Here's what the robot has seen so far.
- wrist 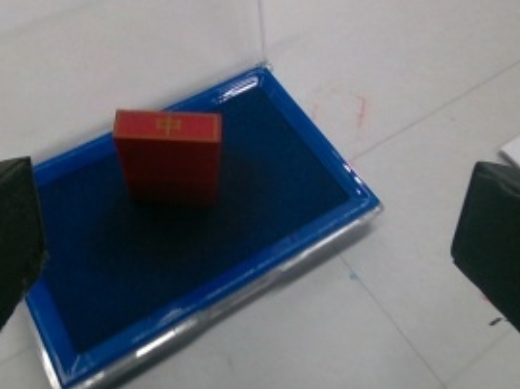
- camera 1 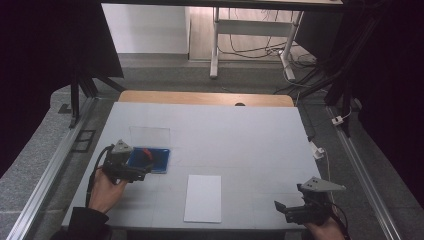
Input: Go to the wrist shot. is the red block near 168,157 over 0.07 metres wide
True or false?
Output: False.
